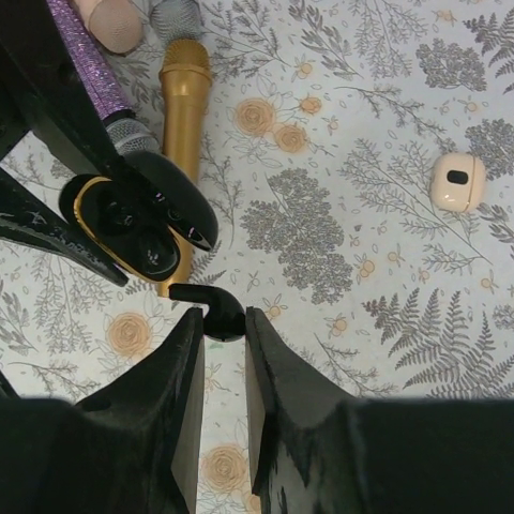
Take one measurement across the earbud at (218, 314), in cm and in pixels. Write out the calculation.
Physical size ≈ 2.4 cm
Endpoints: (190, 284), (239, 336)
Apparent size = sqrt((239 - 190)^2 + (336 - 284)^2) = 71 px
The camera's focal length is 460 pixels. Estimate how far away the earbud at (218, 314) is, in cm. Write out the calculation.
Distance = focal length * physical size / apparent size = 460 * 2.4 / 71 = 15.5 cm
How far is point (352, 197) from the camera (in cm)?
43.6
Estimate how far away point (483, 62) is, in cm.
44.9
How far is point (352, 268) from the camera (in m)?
0.43
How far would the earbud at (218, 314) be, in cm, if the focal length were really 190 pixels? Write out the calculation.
Distance = focal length * physical size / apparent size = 190 * 2.4 / 71 = 6.4 cm
